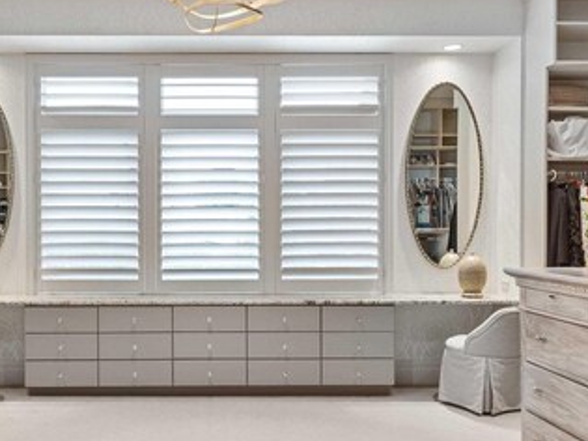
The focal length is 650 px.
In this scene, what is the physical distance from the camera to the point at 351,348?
181 inches

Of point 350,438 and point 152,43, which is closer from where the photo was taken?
point 350,438

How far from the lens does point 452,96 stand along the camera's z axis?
5.22 m

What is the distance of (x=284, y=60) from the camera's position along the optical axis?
4966 mm

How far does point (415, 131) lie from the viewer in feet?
17.0

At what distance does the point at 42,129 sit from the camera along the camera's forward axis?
4712 mm

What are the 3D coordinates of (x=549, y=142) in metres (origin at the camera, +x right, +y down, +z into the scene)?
(1.70, -0.52, 4.68)

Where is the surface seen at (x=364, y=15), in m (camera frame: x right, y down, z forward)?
(0.47, -1.40, 4.59)

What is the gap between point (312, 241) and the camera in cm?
497

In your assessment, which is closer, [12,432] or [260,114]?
[12,432]

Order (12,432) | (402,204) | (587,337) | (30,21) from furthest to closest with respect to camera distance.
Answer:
(402,204) > (30,21) > (12,432) > (587,337)

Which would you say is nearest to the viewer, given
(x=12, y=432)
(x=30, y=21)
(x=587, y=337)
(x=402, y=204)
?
(x=587, y=337)

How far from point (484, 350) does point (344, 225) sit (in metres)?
1.33

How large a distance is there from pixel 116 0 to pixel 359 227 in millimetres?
2395

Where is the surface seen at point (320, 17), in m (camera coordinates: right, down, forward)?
(0.16, -1.39, 4.55)

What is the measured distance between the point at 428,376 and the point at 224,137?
2.38 m

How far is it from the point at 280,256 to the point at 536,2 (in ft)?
8.03

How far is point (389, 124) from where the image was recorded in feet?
16.8

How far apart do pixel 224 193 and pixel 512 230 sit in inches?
82.3

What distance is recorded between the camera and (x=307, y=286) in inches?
197

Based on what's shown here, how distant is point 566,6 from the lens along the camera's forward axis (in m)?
4.90

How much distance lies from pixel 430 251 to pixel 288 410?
1.74m
